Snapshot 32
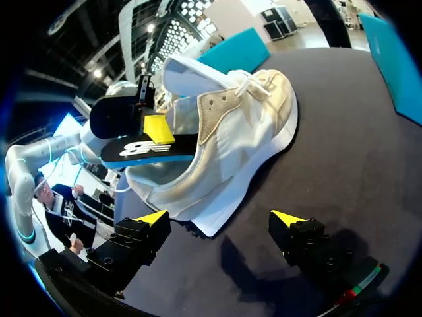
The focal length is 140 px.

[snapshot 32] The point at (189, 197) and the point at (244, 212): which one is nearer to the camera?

the point at (189, 197)

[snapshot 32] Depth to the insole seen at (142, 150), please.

4.4 inches

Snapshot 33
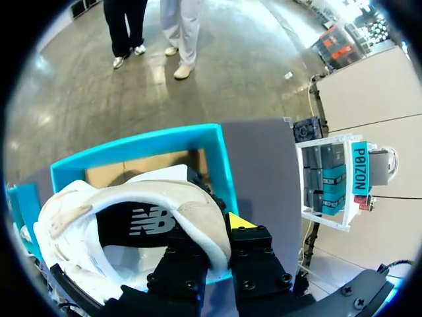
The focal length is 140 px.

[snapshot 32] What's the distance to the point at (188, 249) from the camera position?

6.6 inches

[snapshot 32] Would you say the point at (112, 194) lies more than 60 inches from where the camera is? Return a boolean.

true

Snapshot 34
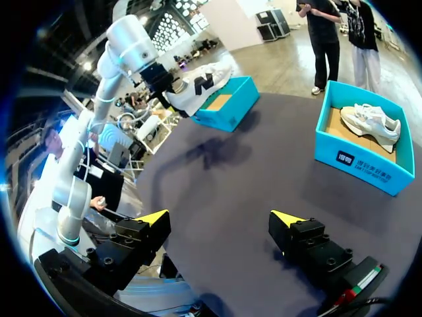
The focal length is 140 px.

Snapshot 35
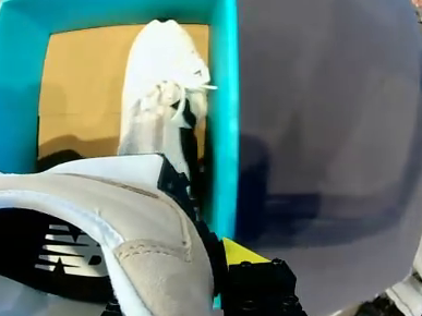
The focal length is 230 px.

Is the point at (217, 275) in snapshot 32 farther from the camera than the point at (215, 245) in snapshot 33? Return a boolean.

true

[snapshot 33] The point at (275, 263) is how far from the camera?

2.3 inches

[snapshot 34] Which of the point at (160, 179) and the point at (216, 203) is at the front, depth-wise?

the point at (216, 203)

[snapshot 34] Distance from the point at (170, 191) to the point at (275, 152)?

21.4 inches

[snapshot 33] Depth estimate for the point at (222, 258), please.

2.7 inches

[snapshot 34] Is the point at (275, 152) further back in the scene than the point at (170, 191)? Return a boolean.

false

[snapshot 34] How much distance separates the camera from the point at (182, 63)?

225.6 inches

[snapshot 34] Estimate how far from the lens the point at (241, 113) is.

26.4 inches

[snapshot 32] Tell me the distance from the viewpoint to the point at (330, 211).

3.8 inches

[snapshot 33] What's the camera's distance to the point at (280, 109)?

55.2 inches

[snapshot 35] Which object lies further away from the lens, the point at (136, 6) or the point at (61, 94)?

the point at (61, 94)

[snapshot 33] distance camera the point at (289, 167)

17.0 inches

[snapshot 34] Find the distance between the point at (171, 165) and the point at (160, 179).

4.6 inches

